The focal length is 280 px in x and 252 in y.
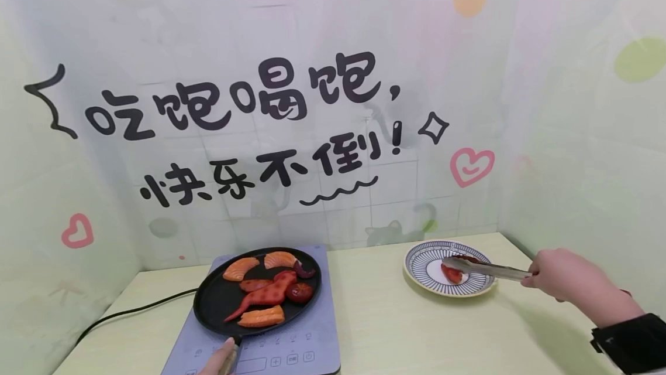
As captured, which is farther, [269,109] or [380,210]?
[380,210]

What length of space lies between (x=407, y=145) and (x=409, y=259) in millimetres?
308

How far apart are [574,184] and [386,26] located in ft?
1.67

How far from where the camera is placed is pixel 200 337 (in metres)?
0.49

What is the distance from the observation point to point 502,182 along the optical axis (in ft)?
2.31

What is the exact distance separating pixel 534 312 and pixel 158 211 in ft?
2.82

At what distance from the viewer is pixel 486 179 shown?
70.9 centimetres

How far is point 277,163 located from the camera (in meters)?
0.64

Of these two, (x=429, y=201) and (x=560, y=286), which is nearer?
(x=560, y=286)

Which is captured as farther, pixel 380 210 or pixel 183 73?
pixel 380 210

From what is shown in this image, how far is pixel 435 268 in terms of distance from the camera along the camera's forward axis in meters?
0.65

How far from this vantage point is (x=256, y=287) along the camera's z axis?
57.2 cm

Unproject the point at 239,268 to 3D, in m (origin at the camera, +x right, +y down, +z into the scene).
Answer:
(-0.209, 0.200, 0.630)

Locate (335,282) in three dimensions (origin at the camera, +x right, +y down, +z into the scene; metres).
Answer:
(0.006, 0.249, 0.660)

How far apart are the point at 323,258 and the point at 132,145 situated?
0.51 meters

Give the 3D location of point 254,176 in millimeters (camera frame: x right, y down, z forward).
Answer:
(-181, -29, 654)

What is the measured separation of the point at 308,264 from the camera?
24.80 inches

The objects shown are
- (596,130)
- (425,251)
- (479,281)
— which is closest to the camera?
(596,130)

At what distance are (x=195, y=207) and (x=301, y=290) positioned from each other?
367mm

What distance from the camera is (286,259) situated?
644 millimetres

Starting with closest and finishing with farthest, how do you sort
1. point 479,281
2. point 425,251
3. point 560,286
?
1. point 560,286
2. point 479,281
3. point 425,251

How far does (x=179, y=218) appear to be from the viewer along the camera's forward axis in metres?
0.72

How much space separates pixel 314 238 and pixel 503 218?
20.19 inches
